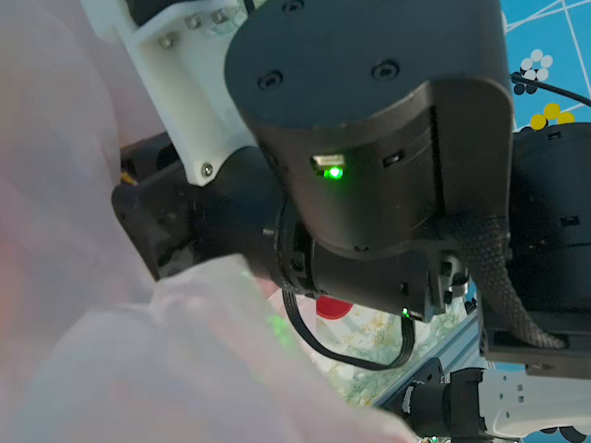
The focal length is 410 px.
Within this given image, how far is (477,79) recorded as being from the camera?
0.070 metres

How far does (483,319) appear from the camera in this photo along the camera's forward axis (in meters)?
0.124

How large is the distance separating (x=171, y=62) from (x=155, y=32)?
1.2 centimetres

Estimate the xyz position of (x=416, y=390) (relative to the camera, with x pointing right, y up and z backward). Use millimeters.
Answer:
(179, -230, -585)

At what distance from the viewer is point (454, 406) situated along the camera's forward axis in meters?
0.512

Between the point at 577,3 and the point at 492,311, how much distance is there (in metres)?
0.782

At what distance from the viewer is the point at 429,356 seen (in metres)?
0.669

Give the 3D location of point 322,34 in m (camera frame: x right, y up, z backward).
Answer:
(0.006, 0.038, -0.088)

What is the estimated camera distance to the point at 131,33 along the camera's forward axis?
163 mm

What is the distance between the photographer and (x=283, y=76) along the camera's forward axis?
0.085 meters

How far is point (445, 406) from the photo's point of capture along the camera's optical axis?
531 mm

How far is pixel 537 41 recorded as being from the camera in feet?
2.272

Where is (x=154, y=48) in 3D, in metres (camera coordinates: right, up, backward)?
(-0.052, 0.063, -0.165)

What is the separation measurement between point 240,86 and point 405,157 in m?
0.037

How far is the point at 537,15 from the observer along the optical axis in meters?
0.685
